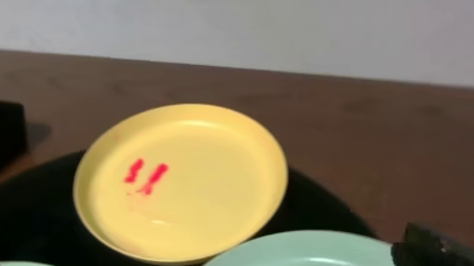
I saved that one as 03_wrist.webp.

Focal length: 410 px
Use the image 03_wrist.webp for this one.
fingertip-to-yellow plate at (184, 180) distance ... 27 centimeters
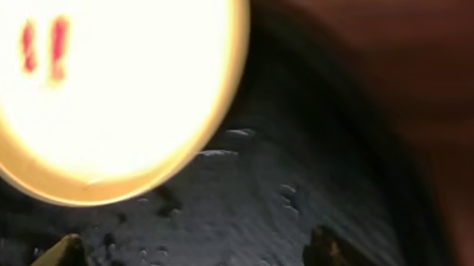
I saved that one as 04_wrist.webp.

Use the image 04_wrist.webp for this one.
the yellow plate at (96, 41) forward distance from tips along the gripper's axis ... 15 centimeters
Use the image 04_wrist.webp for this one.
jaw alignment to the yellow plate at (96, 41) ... 5 centimeters left, 1 centimeter up
